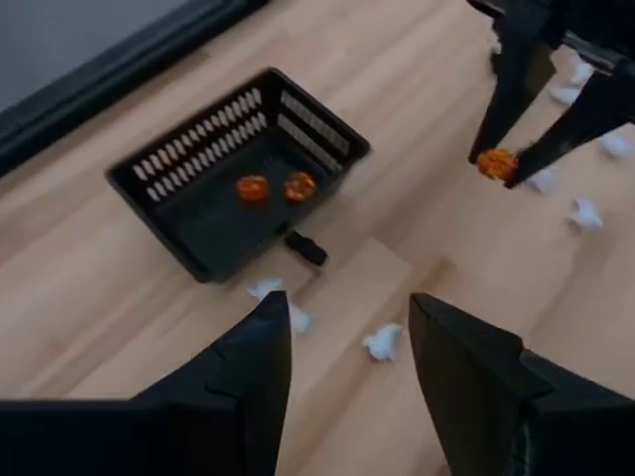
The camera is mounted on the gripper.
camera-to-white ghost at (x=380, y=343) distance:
11.6 inches
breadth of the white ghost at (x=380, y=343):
0.9 inches
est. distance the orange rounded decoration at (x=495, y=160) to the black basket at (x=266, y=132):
7.9 inches
